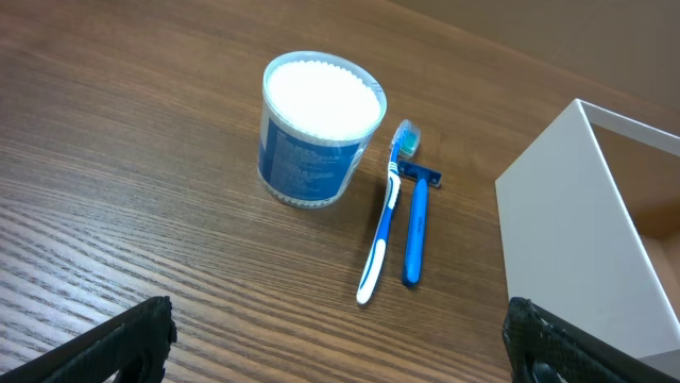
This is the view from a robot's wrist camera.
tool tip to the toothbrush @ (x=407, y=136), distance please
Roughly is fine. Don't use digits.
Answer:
twenty-six centimetres
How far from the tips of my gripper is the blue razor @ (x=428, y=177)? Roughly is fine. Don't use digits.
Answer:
twenty-three centimetres
